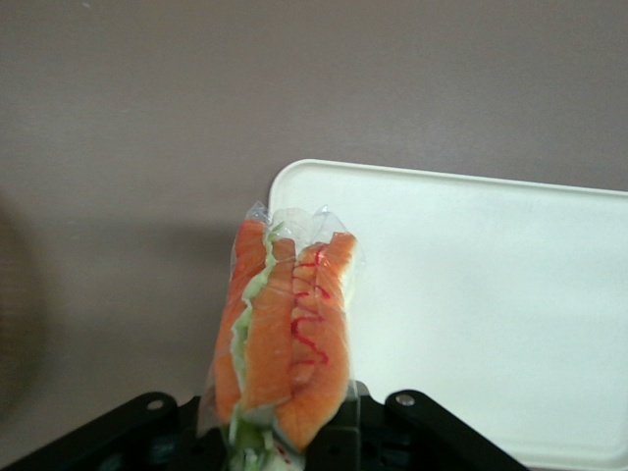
Are the camera and the sandwich at (284, 334) separated by more than 2 in? -> Yes
Is the spot at (310, 421) more remote from the camera than the spot at (153, 41)? -> No
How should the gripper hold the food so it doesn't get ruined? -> Grip gently, without squashing it.
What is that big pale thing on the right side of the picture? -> It's a white tray with rounded corners and a raised rim.
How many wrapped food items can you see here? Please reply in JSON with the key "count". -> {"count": 1}
